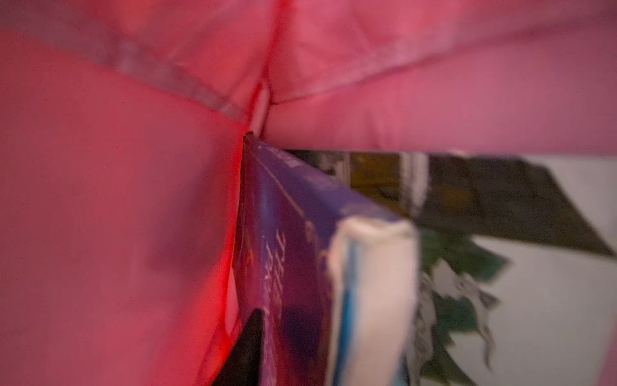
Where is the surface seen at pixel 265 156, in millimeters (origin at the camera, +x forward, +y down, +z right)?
(78, -13, -11)

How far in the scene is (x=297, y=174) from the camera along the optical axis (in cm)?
7.3

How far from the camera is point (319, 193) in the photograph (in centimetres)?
6.1

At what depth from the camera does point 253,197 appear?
108mm

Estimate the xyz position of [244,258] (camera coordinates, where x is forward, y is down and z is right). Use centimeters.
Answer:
(14.3, 3.9, -3.4)

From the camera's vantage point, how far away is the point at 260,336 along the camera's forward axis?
80 mm

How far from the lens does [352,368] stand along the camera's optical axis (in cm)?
4.4

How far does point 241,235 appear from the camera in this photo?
0.155 meters

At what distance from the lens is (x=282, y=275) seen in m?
0.079

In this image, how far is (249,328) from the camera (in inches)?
3.08

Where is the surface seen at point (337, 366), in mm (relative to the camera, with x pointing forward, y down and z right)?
(45, 34, 9)

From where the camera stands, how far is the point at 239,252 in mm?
159

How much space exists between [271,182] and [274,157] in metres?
0.011
